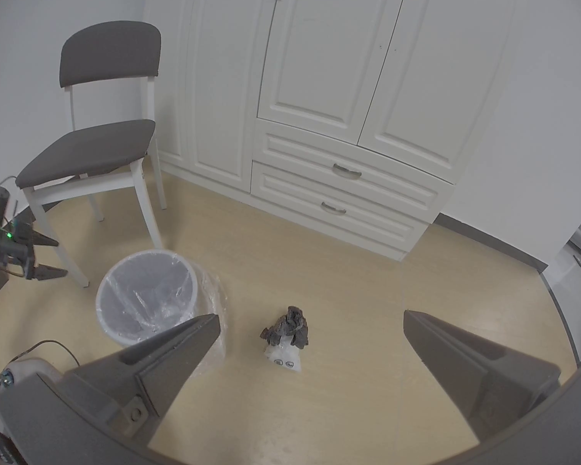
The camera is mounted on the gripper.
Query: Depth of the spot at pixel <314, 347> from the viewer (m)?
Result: 0.561 meters
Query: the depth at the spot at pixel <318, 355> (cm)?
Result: 54.4 centimeters
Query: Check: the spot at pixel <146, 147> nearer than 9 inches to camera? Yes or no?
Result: no
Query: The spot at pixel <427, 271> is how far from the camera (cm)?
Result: 85.9 centimeters
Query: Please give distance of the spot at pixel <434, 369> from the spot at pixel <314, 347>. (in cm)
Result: 57.9 centimeters
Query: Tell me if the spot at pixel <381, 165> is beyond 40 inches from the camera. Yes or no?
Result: no
